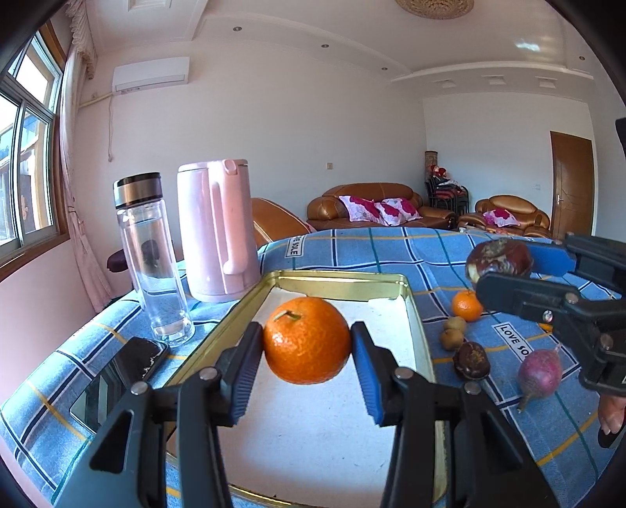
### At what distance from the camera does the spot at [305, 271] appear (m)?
0.34 m

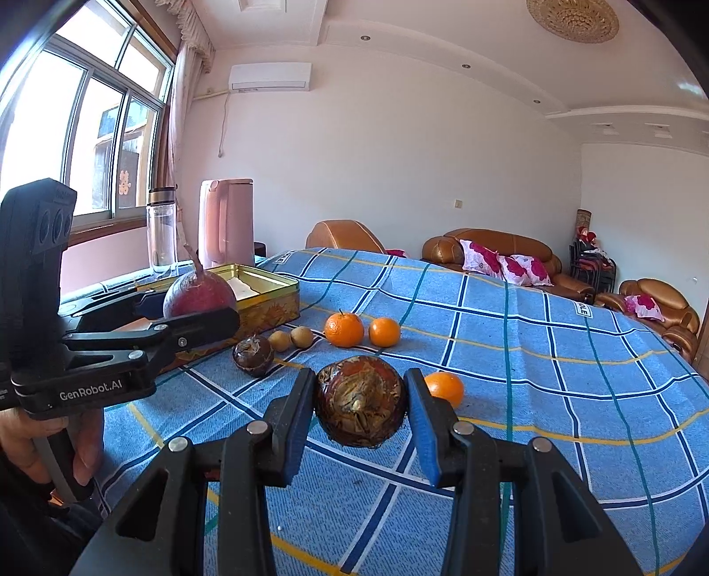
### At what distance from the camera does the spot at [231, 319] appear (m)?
0.14 m

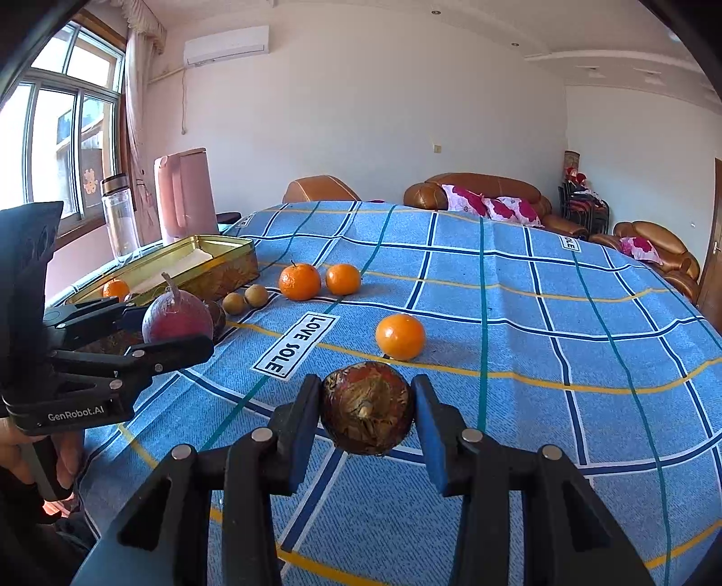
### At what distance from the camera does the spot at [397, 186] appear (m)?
2.64 m

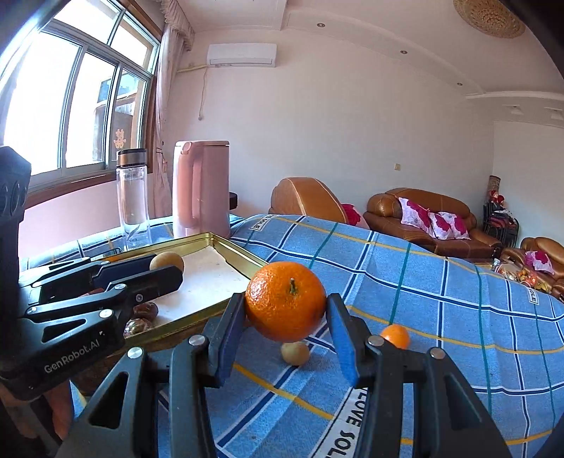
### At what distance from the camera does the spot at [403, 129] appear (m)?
2.30 m

